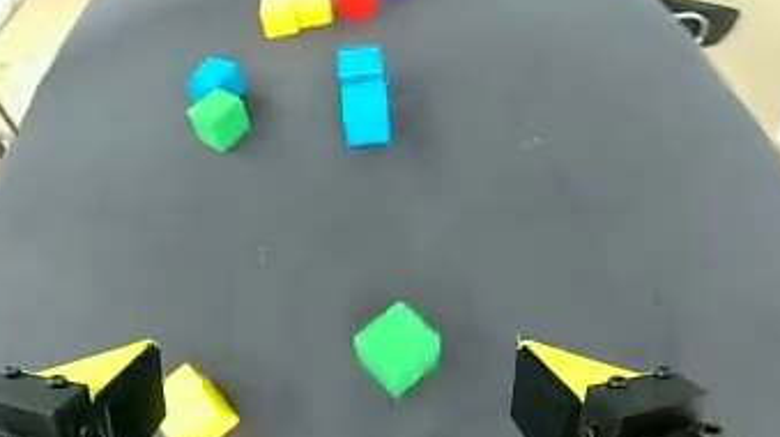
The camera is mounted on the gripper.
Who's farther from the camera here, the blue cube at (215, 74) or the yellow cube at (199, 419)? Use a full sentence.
Of the blue cube at (215, 74) and the yellow cube at (199, 419), the one with the larger depth is the blue cube.
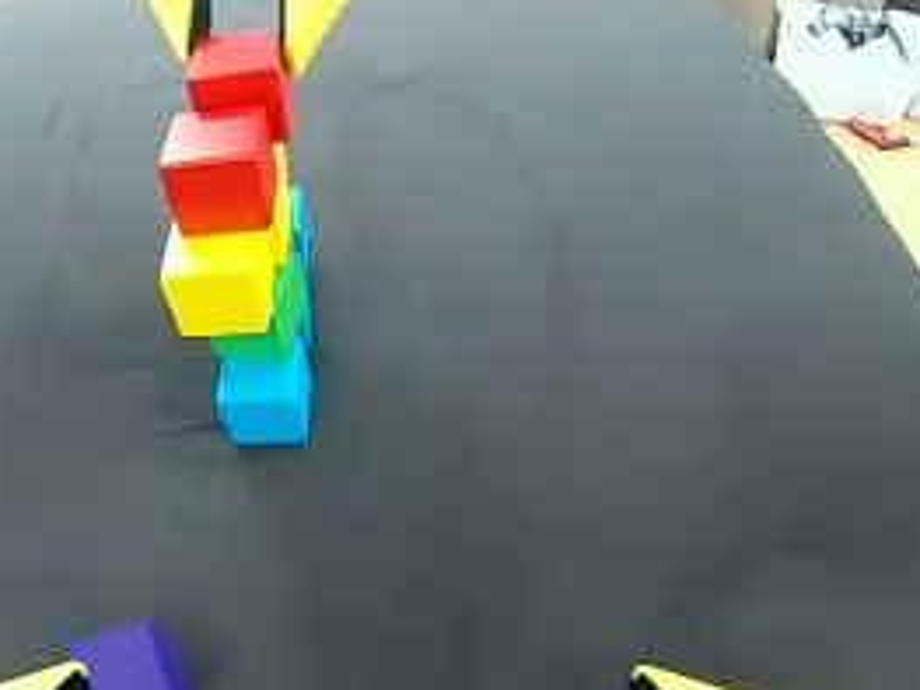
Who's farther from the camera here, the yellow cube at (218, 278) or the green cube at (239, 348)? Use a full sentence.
Of the yellow cube at (218, 278) and the green cube at (239, 348), the one with the larger depth is the green cube.
